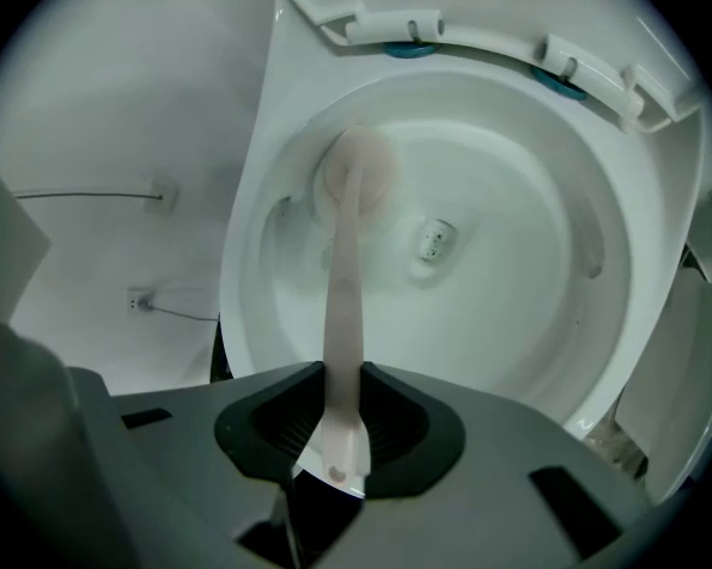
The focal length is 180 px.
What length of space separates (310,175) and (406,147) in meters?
0.117

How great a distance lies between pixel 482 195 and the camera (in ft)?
0.598

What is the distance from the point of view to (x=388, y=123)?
0.534 feet

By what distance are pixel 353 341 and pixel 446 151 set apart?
0.213 m

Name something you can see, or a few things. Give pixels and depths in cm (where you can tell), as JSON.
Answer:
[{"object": "brush handle", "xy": [345, 320], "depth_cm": 11.2}, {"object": "drain", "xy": [438, 238]}]

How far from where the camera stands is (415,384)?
0.256 ft

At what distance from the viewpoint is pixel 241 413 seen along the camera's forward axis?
4.9 centimetres

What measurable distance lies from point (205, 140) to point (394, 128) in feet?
1.901

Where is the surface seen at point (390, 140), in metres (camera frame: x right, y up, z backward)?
(0.041, 0.162, -0.167)

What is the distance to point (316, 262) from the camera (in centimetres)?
22.8

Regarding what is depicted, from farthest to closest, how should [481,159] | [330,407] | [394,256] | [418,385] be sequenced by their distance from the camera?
[394,256] → [481,159] → [330,407] → [418,385]

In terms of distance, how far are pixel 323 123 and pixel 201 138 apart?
53.3 centimetres

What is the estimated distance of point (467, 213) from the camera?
0.230 metres

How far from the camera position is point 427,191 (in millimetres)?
230

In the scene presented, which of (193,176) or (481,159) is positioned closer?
(481,159)

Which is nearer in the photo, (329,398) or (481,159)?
(329,398)

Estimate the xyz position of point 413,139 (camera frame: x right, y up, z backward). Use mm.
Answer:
(68, 165, -166)

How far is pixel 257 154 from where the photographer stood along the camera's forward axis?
0.468 feet
